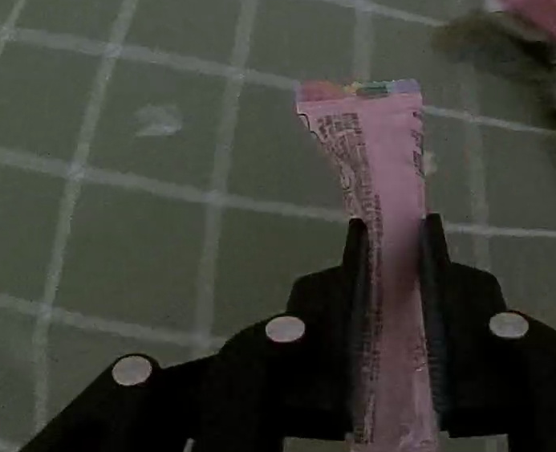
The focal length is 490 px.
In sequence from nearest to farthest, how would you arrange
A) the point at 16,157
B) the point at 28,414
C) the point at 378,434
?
the point at 378,434
the point at 28,414
the point at 16,157

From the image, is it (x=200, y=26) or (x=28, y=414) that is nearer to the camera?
(x=28, y=414)

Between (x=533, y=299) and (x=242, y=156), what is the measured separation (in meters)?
0.122

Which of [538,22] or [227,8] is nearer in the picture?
[227,8]

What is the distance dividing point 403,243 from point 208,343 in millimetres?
72

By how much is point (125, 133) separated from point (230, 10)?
2.65 inches

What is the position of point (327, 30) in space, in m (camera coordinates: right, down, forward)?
(0.019, -0.080, 0.191)

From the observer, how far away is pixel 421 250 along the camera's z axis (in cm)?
10.2

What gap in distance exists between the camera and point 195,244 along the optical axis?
0.159 meters

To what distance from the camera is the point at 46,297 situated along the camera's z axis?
14.6 centimetres

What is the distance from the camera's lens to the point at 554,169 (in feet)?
0.627

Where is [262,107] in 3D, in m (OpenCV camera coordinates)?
(-0.006, -0.043, 0.176)

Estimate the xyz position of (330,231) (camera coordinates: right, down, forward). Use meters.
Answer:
(0.018, 0.002, 0.168)

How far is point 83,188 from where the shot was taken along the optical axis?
157 mm

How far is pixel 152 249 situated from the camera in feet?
0.513

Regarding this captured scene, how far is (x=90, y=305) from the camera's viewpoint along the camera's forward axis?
0.148m

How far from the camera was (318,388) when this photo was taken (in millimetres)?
71

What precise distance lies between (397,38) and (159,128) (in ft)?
0.354

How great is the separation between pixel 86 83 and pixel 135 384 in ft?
0.425

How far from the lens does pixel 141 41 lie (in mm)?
175

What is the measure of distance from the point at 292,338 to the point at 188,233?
8.9 centimetres

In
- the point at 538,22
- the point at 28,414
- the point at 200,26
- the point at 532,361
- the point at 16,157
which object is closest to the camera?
the point at 532,361

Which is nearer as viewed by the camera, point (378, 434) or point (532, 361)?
point (532, 361)
